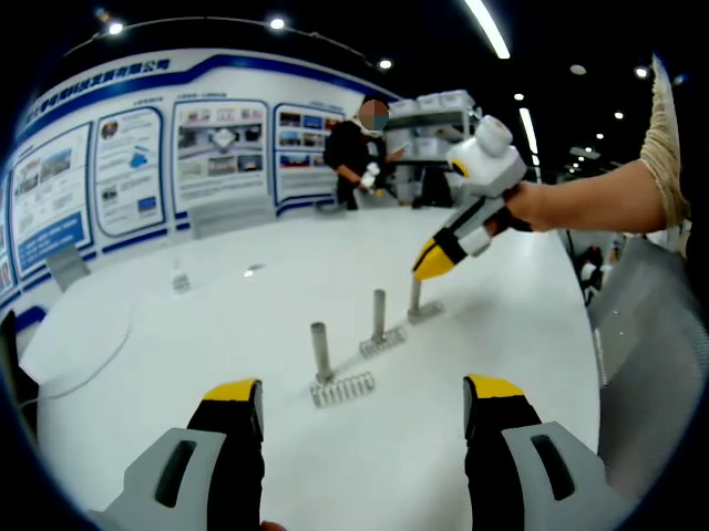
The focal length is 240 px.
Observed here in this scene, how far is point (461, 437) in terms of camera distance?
128 mm

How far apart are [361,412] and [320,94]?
289.4 cm

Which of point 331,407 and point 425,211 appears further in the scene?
point 425,211

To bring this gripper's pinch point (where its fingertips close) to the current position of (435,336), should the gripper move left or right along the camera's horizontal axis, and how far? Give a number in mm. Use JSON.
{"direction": "right", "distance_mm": 84}

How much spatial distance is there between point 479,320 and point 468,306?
0.04 metres

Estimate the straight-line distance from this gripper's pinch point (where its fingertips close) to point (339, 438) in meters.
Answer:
0.07

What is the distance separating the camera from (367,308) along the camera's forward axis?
0.32 meters

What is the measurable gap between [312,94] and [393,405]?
2.83 meters

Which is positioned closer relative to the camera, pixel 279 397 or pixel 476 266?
pixel 279 397

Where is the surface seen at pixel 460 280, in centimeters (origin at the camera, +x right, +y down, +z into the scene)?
(18.3, 1.6, 39.7)

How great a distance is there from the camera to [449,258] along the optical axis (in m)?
0.24

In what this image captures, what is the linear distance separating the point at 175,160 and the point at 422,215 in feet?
6.41

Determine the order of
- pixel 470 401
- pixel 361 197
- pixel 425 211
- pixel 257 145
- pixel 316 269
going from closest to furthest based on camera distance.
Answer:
pixel 470 401
pixel 316 269
pixel 425 211
pixel 361 197
pixel 257 145

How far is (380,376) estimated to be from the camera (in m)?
0.20

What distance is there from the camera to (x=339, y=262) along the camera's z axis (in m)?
0.49

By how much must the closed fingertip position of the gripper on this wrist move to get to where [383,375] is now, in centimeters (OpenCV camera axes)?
(1.9, 3.6, 8.3)

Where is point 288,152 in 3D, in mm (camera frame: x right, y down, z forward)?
(-710, -1205, 2086)

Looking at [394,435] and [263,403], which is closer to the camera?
[394,435]

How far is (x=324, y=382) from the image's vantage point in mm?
191

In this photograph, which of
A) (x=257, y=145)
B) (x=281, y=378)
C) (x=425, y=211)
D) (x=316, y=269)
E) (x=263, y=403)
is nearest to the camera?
(x=263, y=403)

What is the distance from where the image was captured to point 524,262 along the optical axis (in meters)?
0.49

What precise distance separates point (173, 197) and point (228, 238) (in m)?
1.29

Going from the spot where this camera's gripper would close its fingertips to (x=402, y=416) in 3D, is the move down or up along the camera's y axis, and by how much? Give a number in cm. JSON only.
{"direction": "down", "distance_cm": 5.3}

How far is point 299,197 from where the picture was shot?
2.32 m

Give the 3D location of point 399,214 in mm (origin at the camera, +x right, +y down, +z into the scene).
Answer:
(216, -307, 1224)

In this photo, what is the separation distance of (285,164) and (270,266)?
6.592 ft

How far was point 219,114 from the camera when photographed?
146.6cm
